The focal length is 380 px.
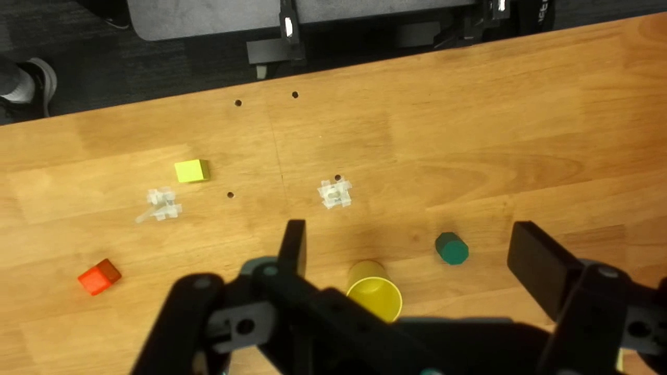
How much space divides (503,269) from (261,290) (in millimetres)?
570

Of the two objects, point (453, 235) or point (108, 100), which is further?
point (108, 100)

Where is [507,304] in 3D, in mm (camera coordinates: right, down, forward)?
(274, 183, 608)

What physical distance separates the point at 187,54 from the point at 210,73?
87 mm

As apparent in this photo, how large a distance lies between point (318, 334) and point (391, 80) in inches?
19.13

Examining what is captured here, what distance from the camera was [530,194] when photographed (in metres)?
0.569

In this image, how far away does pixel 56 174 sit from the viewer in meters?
0.548

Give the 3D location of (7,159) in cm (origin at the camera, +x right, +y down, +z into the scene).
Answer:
(-46.4, -4.3, 54.2)

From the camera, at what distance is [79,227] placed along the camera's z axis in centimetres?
56.6

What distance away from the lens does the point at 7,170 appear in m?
0.545

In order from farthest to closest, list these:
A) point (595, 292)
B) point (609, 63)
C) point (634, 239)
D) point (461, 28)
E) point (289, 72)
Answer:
point (289, 72)
point (634, 239)
point (609, 63)
point (461, 28)
point (595, 292)

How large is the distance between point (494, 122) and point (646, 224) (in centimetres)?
29.1

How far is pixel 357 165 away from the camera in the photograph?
55.5 cm

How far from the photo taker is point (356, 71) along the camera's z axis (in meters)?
0.527

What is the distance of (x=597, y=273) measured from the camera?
114mm

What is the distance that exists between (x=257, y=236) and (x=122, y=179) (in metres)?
0.209

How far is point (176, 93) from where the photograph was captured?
4.044 ft

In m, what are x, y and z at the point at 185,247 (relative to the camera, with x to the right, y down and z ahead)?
(-0.226, 0.087, 0.576)

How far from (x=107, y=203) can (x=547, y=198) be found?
0.649 meters

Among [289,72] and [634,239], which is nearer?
[634,239]

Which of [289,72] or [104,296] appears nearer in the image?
[104,296]

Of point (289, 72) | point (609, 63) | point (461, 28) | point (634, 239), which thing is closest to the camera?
point (461, 28)

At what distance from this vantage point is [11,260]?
1.886 ft
